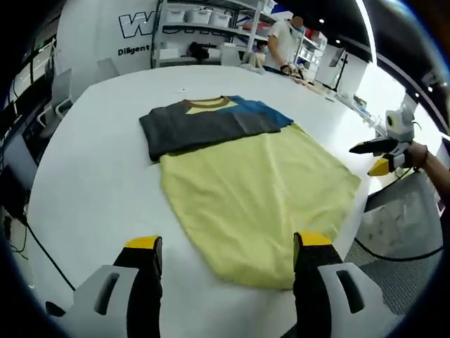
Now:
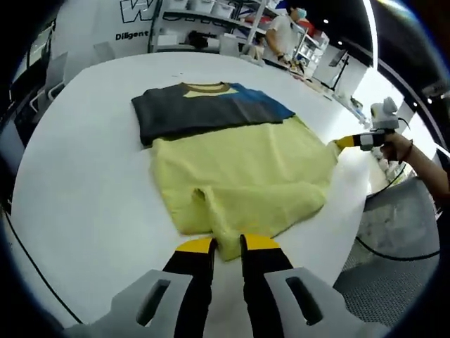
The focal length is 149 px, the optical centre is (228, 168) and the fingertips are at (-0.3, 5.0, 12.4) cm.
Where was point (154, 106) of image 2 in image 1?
[159, 125]
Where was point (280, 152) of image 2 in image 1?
[279, 160]
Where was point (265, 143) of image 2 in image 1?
[263, 152]
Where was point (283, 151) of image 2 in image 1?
[281, 159]
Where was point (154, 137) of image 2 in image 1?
[161, 154]
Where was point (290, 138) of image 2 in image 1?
[288, 145]
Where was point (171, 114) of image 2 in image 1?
[176, 131]
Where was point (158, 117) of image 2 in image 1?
[164, 135]
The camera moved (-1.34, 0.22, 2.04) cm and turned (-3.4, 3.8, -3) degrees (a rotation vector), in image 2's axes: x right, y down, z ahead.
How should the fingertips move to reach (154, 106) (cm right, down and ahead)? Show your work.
In image 1: (159, 125)
Lens distortion: too large to triangulate
Depth ≈ 21.9 cm
Right of the camera ≈ -12.7 cm
Down from the camera ≈ -10.7 cm
Offset = (right, down, depth) − fingertips = (-12.7, -10.7, 21.9) − (-0.3, 5.0, 12.4) = (-12.4, -15.7, 9.5) cm
Would closing now pinch that exact spot? no
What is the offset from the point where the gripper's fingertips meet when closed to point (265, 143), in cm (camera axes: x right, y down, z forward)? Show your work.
In image 1: (263, 152)
Lens distortion: small
Corrected for the turn = (263, 152) rotated by (3.4, -3.8, 3) degrees = (254, 145)
Shift in x = 254 − 265 = -11 px
Pixels from centre = 254 − 228 = 26 px
Depth = (focal length × move right − pixels from centre × move ahead) / shift = (149 × (-1.34) − 26 × 2.04) / (-11) = (-199.66 − 53.04) / (-11) = -252.7 / (-11) = 23.0 cm
Right of the camera ≈ 5.9 cm
Down from the camera ≈ -4.0 cm
Offset = (right, down, depth) − fingertips = (5.9, -4.0, 23.0) − (-0.3, 5.0, 12.4) = (6.2, -9.0, 10.6) cm
Would closing now pinch that exact spot? no
